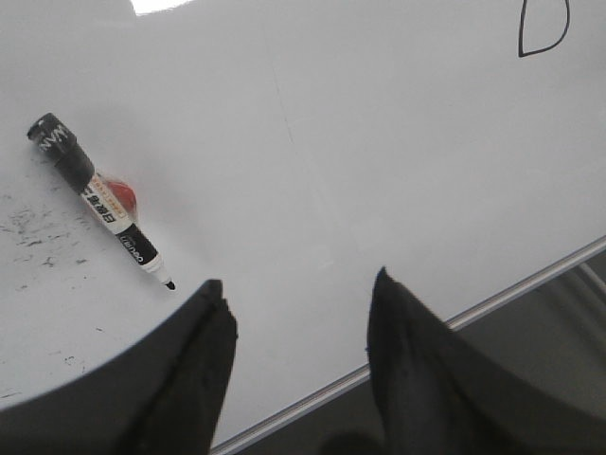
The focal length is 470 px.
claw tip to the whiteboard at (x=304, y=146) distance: 24 cm
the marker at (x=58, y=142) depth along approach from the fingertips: 17 cm
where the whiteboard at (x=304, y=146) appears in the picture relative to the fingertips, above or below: above
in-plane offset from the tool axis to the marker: 14 cm left, 1 cm up
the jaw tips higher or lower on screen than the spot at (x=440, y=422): higher
